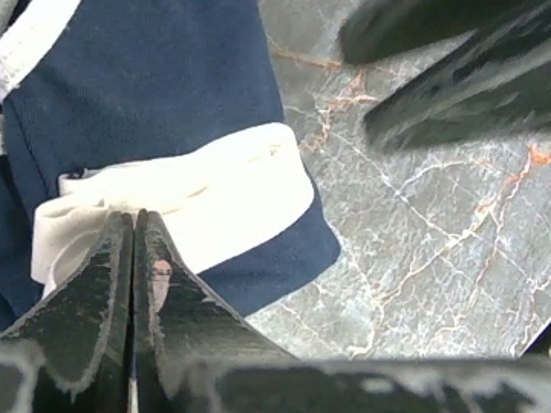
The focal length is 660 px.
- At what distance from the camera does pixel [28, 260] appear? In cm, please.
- Roughly 14.1 centimeters.
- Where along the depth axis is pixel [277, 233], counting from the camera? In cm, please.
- The camera is 16.4 centimeters from pixel [277, 233].
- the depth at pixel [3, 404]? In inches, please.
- It's about 1.2 inches away.
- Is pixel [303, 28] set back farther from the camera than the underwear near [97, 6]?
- yes
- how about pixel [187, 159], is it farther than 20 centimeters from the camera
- no
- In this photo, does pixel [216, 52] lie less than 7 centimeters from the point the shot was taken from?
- no
